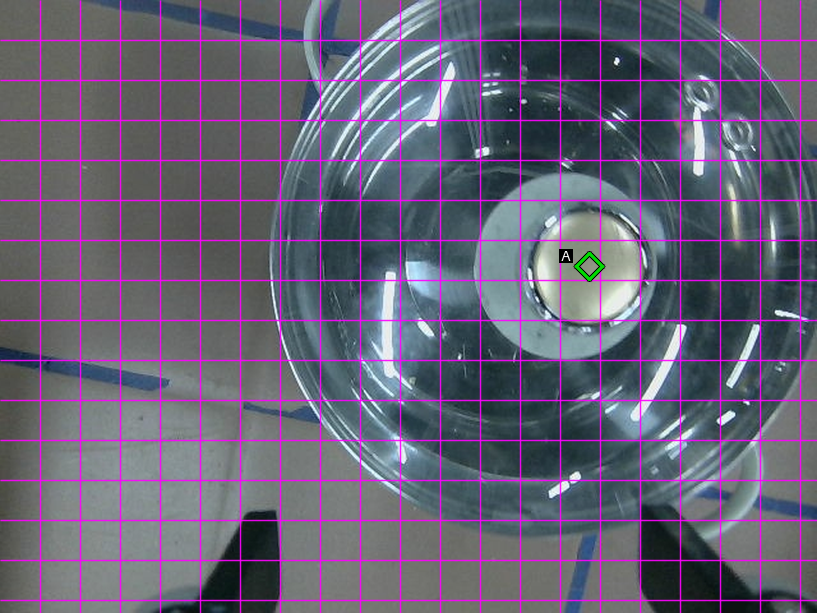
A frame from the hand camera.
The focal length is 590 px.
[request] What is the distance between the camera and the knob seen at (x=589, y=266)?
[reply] 7.7 inches
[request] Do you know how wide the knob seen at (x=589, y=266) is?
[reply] 2.5 inches
